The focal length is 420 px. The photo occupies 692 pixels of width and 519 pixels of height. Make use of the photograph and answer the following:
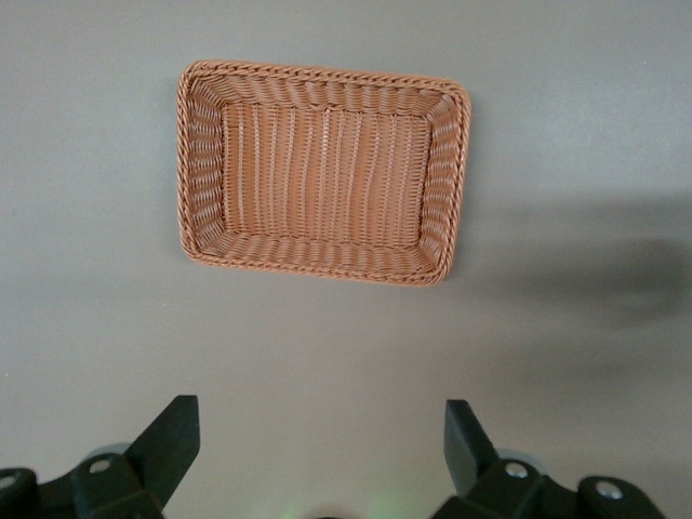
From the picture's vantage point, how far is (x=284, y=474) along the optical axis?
0.668 meters

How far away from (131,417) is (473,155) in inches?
25.51

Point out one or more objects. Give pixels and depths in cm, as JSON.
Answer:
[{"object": "brown wicker basket", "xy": [323, 170], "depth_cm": 55.7}]

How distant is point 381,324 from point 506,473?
1.647 feet

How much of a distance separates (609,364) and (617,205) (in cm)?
22.9

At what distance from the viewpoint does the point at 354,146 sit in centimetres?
54.8

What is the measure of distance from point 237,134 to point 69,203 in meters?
0.264

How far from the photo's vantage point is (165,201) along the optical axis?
1.906 ft

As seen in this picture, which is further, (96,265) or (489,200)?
(96,265)

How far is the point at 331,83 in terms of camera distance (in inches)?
19.22

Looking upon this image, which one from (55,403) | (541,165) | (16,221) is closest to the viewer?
(541,165)

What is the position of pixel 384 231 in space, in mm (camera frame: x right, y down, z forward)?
(47, -44, 571)

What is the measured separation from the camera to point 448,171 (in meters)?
0.505

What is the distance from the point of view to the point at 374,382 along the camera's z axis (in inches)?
24.58

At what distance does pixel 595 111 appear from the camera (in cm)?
52.7

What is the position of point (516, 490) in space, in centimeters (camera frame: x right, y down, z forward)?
(3.9, 5.3, 9.7)

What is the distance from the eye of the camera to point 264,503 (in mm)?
682

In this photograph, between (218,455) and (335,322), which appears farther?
(218,455)
